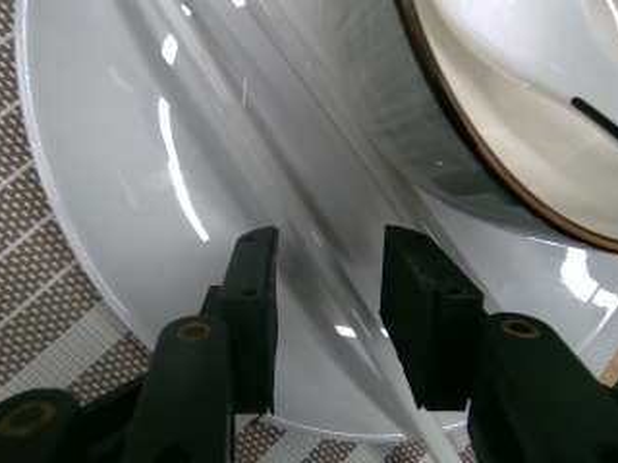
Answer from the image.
The camera's distance to the spot at pixel (x=352, y=359) comes out to 0.126 m.
The camera's distance to the spot at pixel (x=130, y=31) comes out to 0.100 m.
The camera's distance to the spot at pixel (x=43, y=163) comes out to 0.089 m.
The camera's distance to the spot at pixel (x=394, y=251) comes out to 0.089 m.
The camera's distance to the spot at pixel (x=466, y=47) comes out to 0.111 m.
The camera's distance to the spot at pixel (x=273, y=230) comes out to 0.107 m.
The z-distance from the camera to the spot at pixel (x=433, y=176) is 0.080 m.
